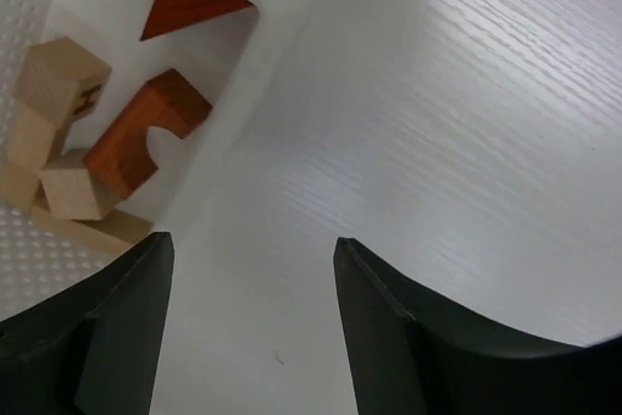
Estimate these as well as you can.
[request] How wide is the tan block at 61,82, for grasping purposes?
[reply] 4.0 centimeters
